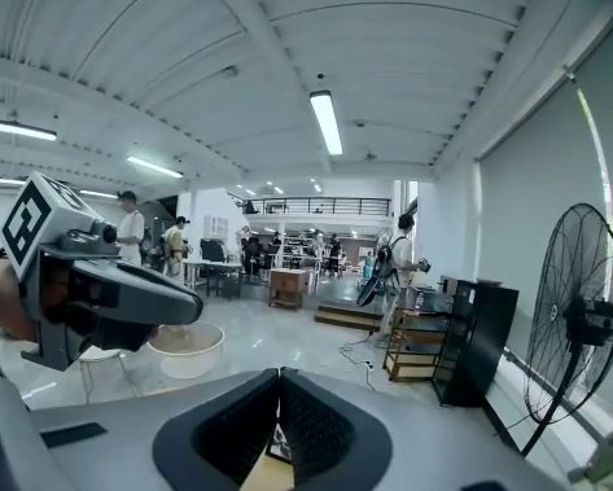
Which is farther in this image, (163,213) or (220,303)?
(163,213)

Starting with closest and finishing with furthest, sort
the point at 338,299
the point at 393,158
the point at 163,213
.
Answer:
the point at 393,158 < the point at 338,299 < the point at 163,213

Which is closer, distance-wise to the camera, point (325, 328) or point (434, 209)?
point (325, 328)

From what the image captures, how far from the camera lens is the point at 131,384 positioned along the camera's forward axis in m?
0.951

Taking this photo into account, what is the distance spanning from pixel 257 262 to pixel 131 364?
358.0 centimetres

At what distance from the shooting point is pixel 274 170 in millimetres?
4024

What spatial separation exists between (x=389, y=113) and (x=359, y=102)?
1.355 ft

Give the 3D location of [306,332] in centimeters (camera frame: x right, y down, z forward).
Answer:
(1.8, 126.2, 266.3)

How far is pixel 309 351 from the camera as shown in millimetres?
2094

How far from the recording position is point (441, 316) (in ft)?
5.300

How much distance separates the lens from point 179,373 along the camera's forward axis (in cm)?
101.1

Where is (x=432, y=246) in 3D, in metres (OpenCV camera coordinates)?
(2.328, -0.020, 3.355)

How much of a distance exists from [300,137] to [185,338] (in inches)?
120.97

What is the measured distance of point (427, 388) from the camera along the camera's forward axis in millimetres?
1451

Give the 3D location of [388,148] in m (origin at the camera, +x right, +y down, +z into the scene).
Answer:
(1.346, -1.597, 3.000)

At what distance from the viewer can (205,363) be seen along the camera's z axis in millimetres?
1124

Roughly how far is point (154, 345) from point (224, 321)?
63.73 inches

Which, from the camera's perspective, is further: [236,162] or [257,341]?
[236,162]

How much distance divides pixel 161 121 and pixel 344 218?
4840 mm

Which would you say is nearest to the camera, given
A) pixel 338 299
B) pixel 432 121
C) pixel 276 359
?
pixel 276 359

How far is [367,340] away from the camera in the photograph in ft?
8.393

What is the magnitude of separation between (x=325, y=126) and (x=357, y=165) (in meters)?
1.753

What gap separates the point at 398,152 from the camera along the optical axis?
306.1 centimetres
